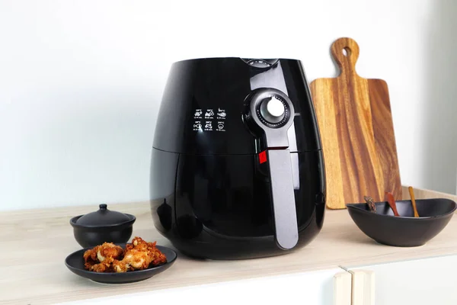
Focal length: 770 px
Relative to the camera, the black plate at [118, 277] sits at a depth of 1.17 m.
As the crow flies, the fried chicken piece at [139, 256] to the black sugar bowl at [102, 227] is 0.15 m.
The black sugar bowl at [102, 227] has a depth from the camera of 1.33 m.
